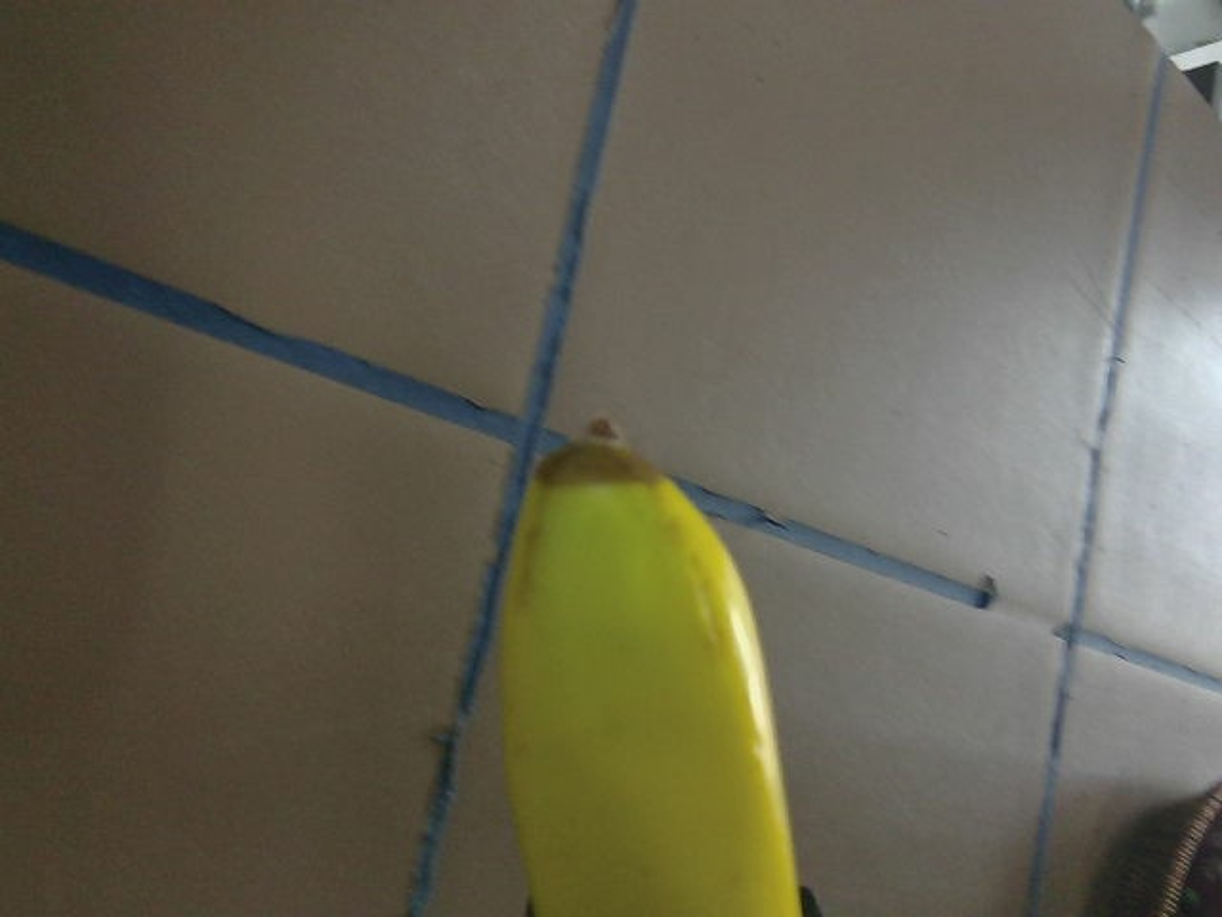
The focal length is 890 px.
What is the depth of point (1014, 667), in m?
0.52
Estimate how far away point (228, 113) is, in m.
0.28
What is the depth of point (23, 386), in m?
0.25
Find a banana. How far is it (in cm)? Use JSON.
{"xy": [646, 793], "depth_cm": 12.8}
